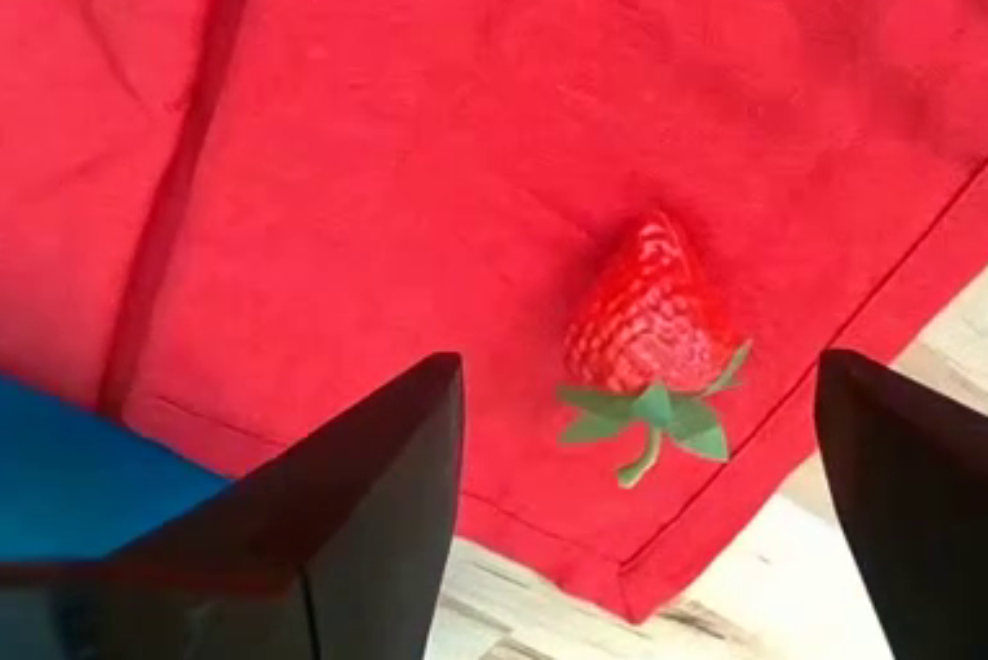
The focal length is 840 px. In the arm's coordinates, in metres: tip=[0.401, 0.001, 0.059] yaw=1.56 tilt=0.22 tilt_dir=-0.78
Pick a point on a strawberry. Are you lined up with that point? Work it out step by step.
Strawberry: at (655, 353)
Going straight down, the gripper lands at: (675, 185)
Error right in the picture ≈ -0.001 m
Error up in the picture ≈ -0.023 m
Picture right, in the arm's axes = (cos(yaw), sin(yaw)) = (cos(1.56), sin(1.56)) = (0.011, 1.000)
Picture up, in the arm's axes = (-sin(yaw), cos(yaw)) = (-1.000, 0.011)
Move = error right × picture right + error up × picture up = -0.001 × (0.011, 1.000) + (-0.023) × (-1.000, 0.011) = (0.023, -0.001) m
Goal = tip + move = (0.401, 0.001) + (0.023, -0.001) = (0.424, 0.000) m
Length of the move = √(0.023² + (-0.001)²) = 0.023 m
Lined up (within 0.02 m)? 0.023 ≥ 0.02, so no
